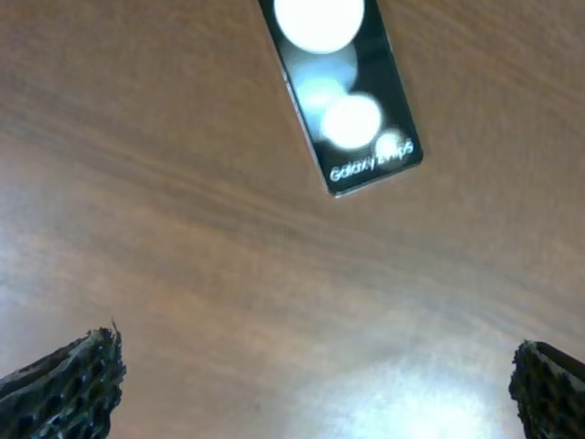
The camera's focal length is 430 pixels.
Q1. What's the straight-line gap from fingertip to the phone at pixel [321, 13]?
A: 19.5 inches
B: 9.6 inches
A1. B

